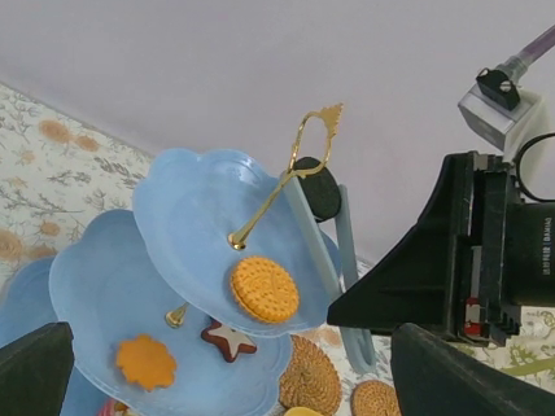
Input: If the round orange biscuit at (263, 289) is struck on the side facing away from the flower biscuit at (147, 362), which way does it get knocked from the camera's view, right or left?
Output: left
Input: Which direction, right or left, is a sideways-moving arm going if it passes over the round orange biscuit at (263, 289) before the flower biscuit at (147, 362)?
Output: left
